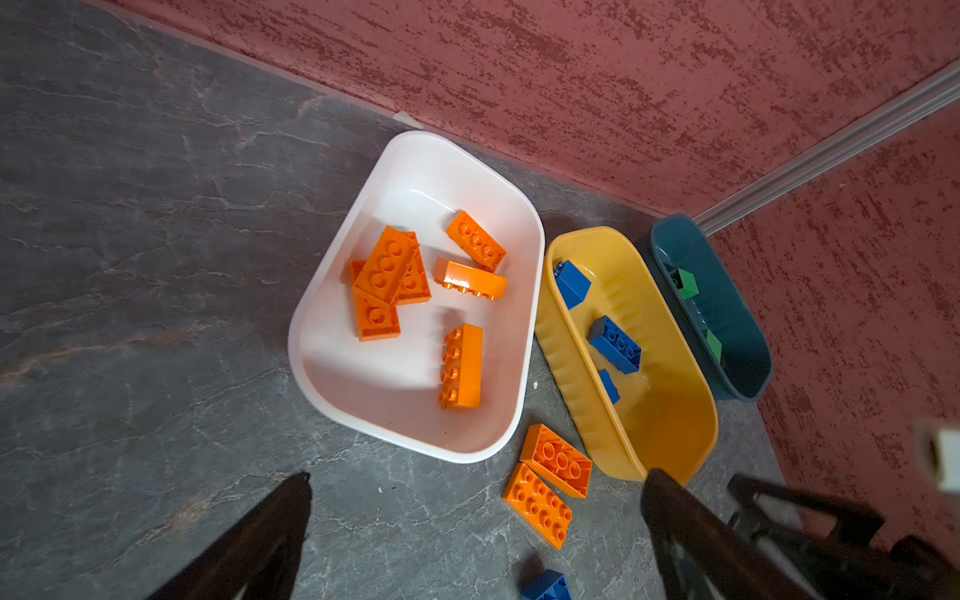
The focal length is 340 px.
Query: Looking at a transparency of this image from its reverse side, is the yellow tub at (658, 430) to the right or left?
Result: left
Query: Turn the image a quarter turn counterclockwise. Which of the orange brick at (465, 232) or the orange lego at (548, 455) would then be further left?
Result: the orange brick
